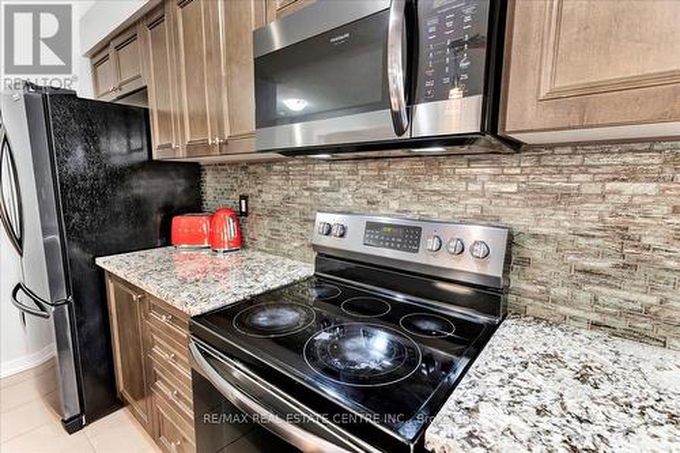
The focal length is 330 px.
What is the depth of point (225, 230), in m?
1.780
